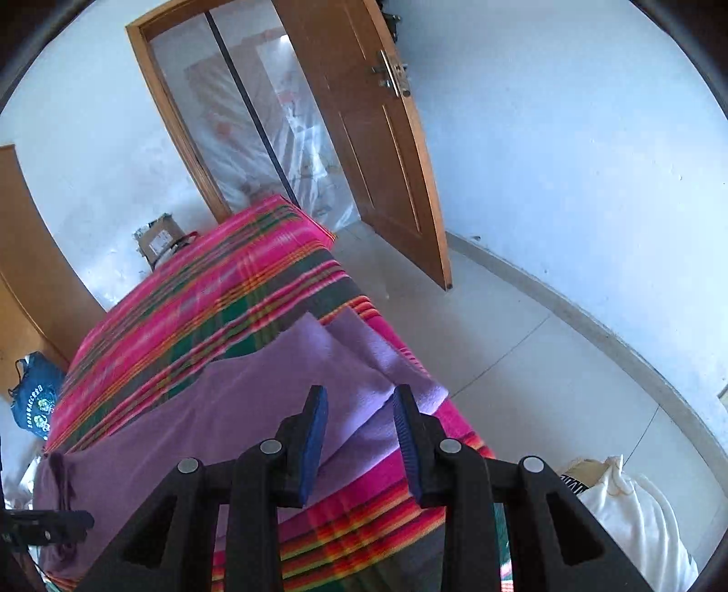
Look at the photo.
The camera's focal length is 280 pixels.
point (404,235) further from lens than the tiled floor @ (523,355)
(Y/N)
Y

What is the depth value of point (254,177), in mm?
about 1507mm

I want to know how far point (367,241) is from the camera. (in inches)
about 67.9in

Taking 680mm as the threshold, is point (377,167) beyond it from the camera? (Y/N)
Y

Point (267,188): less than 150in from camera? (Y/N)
Y

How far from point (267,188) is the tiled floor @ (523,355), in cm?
about 168.7cm

